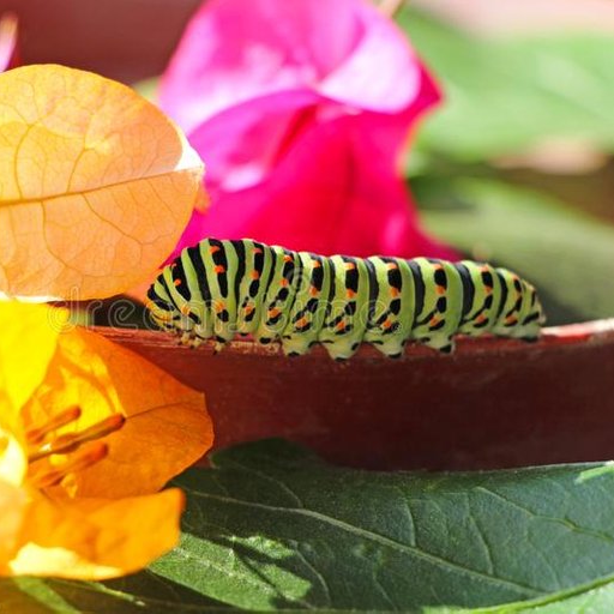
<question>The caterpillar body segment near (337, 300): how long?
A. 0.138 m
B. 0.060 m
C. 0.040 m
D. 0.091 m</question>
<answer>C.</answer>
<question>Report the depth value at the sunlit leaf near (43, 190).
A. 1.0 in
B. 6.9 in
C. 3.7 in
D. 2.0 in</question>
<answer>B.</answer>
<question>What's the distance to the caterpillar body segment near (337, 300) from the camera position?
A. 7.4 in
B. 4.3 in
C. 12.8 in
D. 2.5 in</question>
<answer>A.</answer>
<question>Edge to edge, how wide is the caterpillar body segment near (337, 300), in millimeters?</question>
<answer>10 mm</answer>
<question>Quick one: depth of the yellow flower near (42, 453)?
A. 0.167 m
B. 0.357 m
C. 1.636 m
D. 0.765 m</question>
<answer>A.</answer>
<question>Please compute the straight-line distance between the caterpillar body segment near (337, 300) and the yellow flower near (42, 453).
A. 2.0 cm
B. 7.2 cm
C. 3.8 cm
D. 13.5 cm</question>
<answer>C.</answer>
